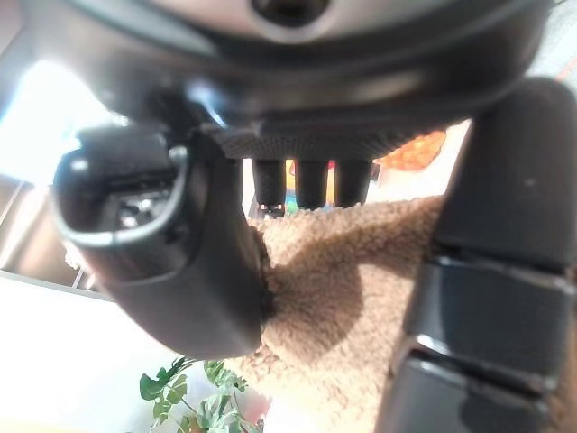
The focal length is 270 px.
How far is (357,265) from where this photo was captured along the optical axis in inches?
3.20

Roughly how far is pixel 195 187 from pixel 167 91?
0.68 inches

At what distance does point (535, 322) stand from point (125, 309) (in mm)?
80

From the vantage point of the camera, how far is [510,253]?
0.05 m

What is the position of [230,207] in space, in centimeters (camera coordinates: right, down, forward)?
(-1.3, -0.5, 6.2)

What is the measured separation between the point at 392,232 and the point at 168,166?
60 mm

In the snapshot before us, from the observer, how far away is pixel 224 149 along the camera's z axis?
5.9 centimetres

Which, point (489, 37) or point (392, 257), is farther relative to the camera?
point (392, 257)

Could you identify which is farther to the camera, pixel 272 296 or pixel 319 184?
pixel 319 184

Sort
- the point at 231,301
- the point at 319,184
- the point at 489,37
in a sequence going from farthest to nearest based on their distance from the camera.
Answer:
1. the point at 319,184
2. the point at 231,301
3. the point at 489,37

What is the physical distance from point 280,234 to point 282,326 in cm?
2.9

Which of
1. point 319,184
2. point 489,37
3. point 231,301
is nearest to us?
point 489,37

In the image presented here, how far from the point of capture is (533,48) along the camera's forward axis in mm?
46

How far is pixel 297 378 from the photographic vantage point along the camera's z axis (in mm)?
90

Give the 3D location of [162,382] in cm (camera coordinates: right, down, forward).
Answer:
(-49.8, 62.2, 108.8)

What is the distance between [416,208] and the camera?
0.08m

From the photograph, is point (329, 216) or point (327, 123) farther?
point (329, 216)

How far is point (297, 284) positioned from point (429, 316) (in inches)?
1.60

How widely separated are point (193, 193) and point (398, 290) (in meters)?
0.06

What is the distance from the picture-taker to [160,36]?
0.135 ft

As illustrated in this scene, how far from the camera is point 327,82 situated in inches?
1.86

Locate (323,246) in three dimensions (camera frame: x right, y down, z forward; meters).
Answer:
(0.011, 0.006, 0.084)

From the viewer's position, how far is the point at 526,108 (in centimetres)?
5.0
